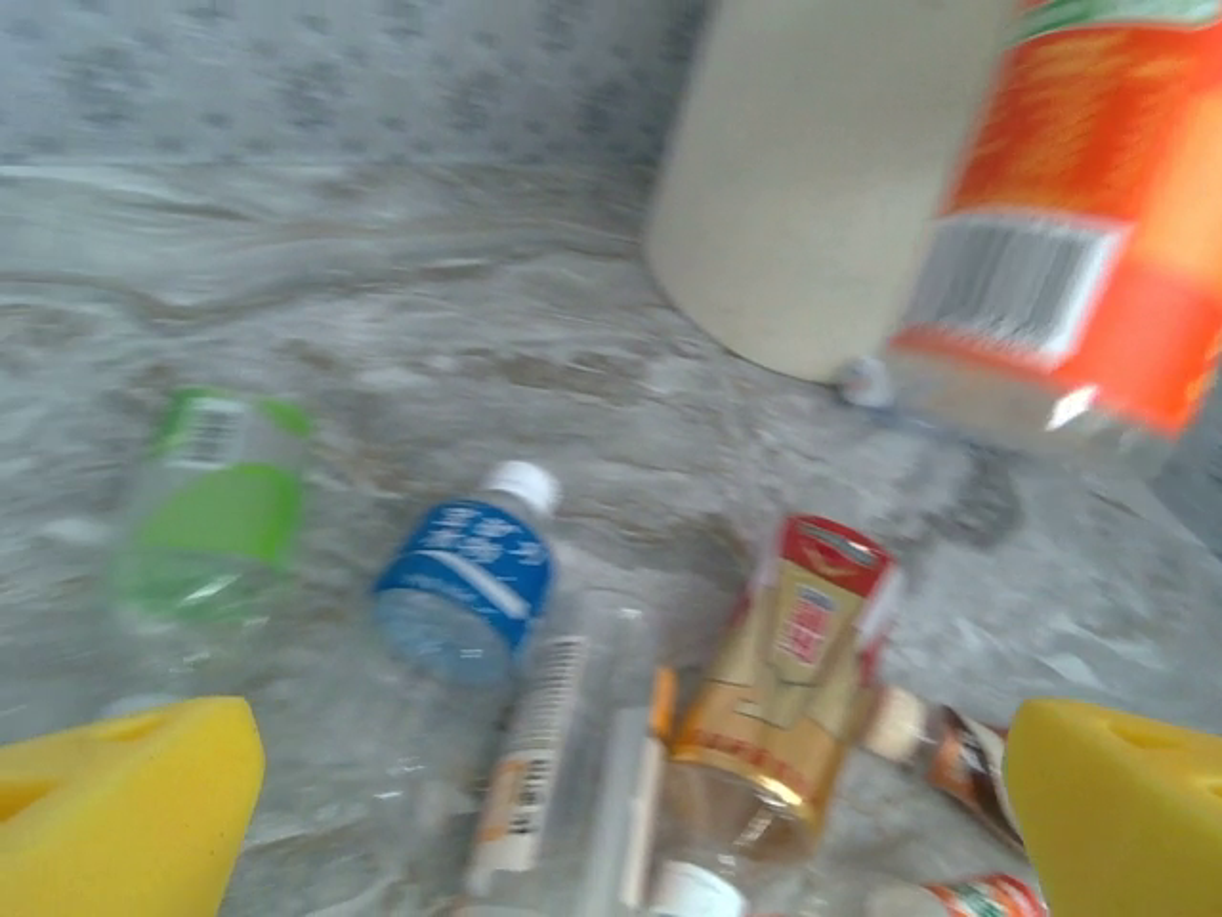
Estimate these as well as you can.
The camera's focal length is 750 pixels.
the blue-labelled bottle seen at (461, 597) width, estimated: 5.7 cm
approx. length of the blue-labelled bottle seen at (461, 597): 9.6 cm
